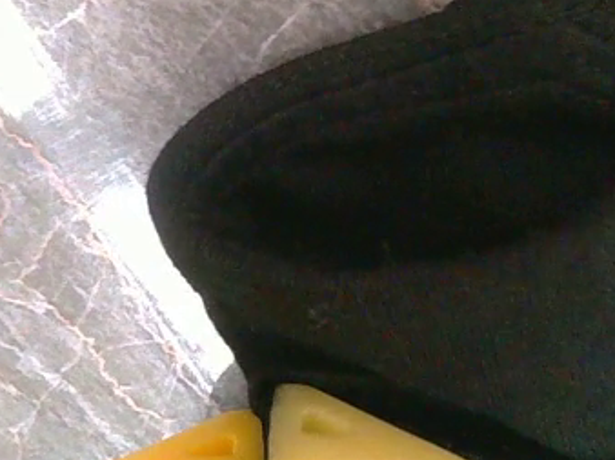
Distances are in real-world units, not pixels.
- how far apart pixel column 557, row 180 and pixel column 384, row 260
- 2.4 cm
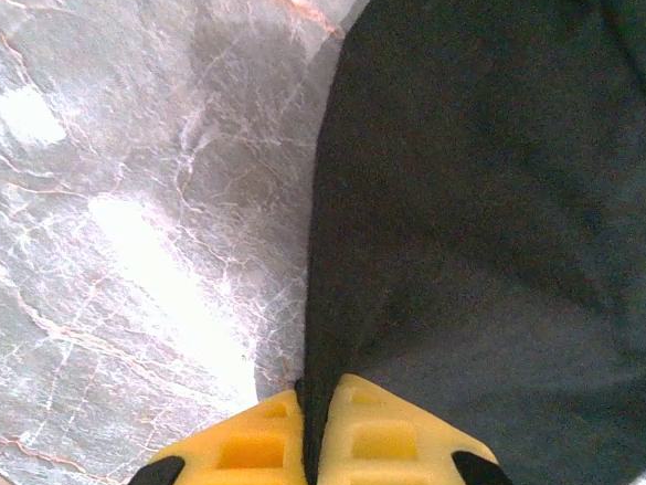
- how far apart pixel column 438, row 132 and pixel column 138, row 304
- 10.1 cm
